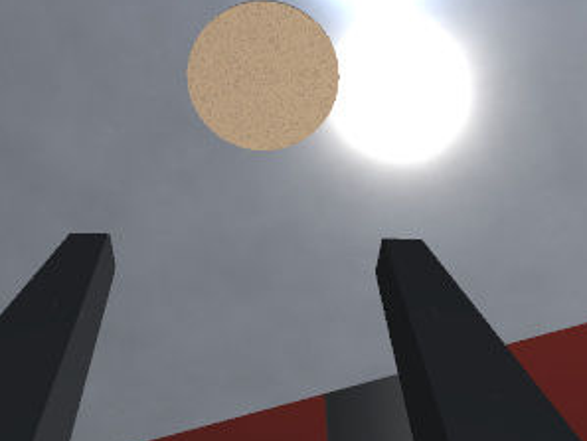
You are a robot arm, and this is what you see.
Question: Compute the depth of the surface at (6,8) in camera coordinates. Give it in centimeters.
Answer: Roughly 28.0 cm

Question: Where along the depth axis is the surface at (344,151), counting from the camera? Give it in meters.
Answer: Roughly 0.324 m

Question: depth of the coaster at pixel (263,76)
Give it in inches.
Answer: Roughly 11.7 in

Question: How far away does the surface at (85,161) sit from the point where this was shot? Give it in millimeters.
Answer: Roughly 326 mm

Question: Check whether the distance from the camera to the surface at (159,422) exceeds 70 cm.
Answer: No

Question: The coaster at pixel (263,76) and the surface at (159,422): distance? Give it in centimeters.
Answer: Roughly 28.8 cm

